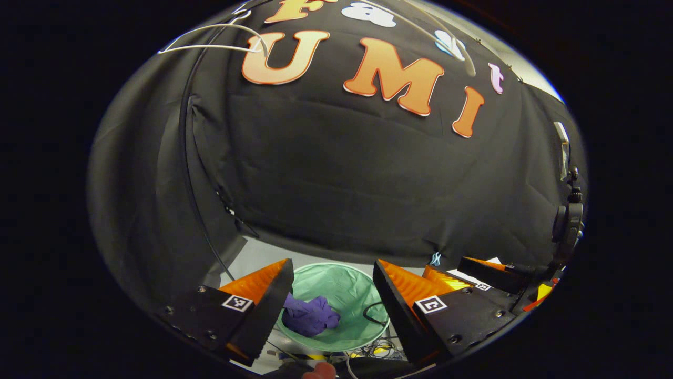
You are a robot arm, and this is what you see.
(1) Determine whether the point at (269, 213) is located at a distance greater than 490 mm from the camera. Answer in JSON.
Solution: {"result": true}
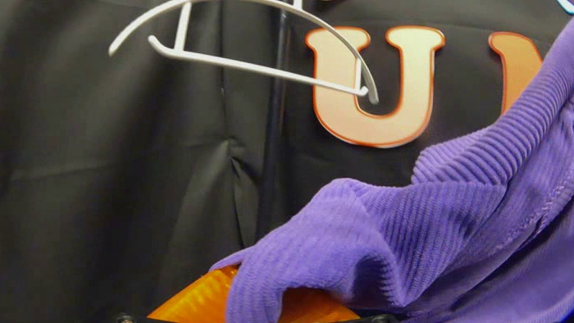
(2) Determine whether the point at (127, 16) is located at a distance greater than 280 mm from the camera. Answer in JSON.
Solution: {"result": true}
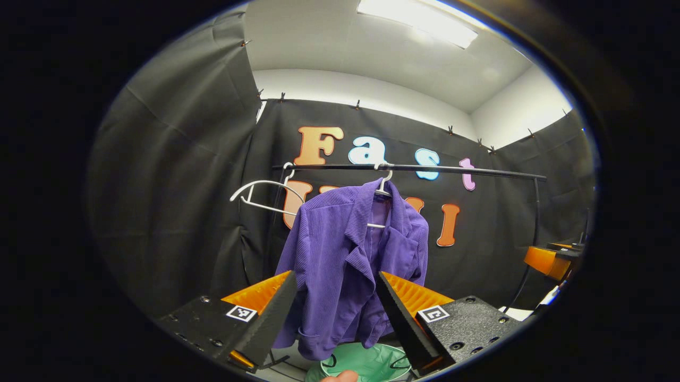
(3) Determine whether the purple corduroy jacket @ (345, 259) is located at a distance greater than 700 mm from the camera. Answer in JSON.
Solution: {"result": false}
